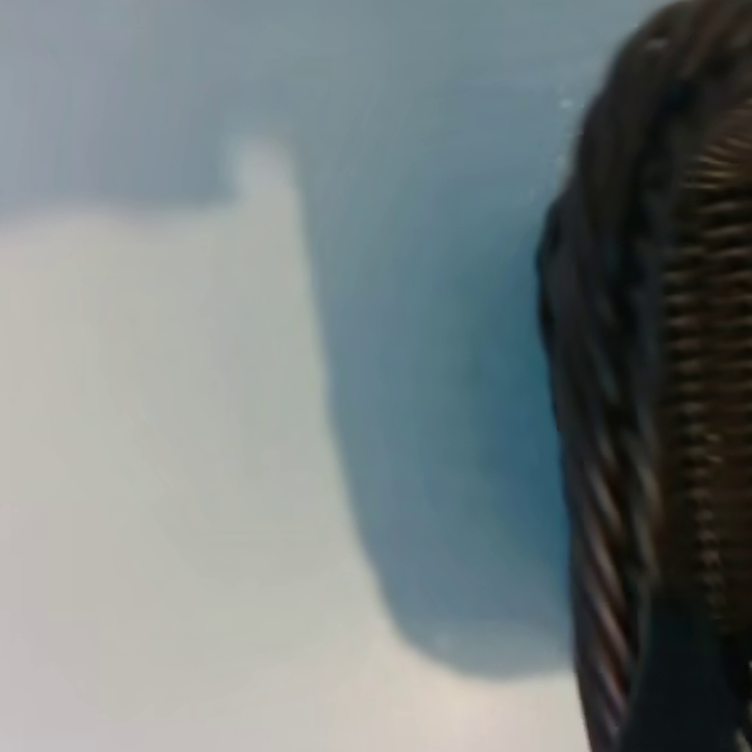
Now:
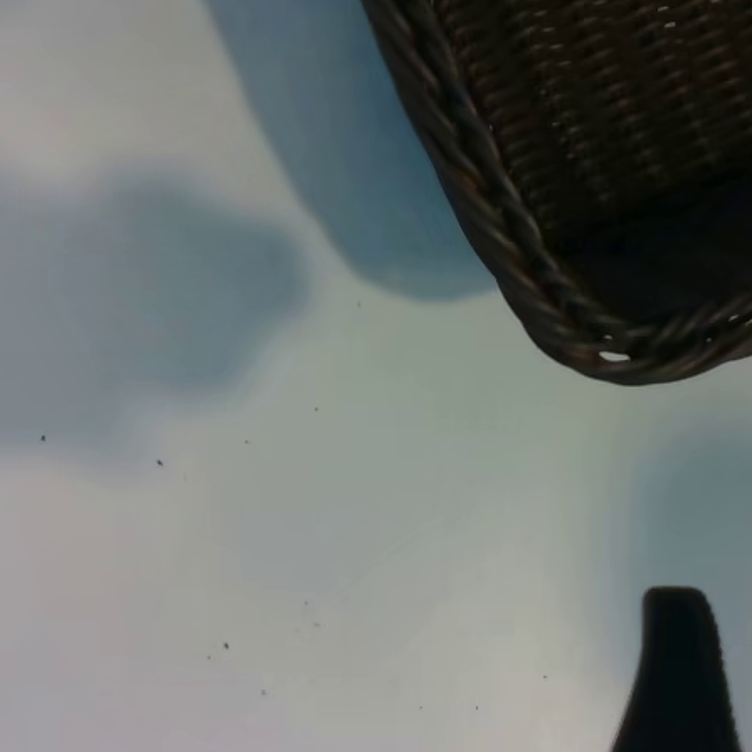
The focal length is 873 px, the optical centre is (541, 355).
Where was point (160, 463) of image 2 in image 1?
out of view
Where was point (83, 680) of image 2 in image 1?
out of view
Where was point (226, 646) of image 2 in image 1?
out of view
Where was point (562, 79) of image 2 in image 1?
[717, 491]
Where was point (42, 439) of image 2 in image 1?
out of view
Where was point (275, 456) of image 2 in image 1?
out of view
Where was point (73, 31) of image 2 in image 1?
[63, 278]
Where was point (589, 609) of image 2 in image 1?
out of view
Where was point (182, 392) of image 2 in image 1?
out of view
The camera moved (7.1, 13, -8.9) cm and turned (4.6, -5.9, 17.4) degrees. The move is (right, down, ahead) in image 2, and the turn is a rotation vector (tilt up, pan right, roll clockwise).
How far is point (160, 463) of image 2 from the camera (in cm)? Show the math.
Match in image 1: out of view, so can't triangulate
Estimated depth: about 27.7 cm
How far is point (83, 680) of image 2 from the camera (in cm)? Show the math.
Match in image 1: out of view, so can't triangulate
Estimated depth: about 26.7 cm
